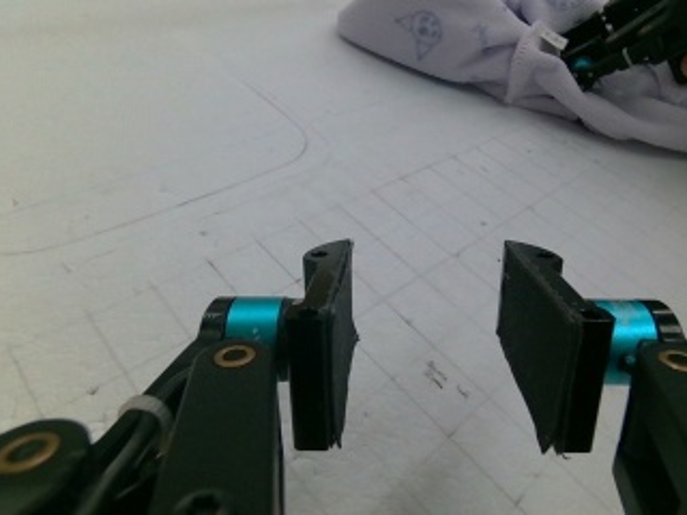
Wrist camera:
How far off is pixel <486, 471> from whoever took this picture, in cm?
12.5 centimeters

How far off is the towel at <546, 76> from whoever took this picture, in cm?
27.2 centimeters

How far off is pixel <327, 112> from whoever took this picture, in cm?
25.0 centimeters

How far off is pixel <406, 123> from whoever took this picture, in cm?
25.6 centimeters

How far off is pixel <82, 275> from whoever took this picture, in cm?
15.3 centimeters

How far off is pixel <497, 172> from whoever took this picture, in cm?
23.3 centimeters

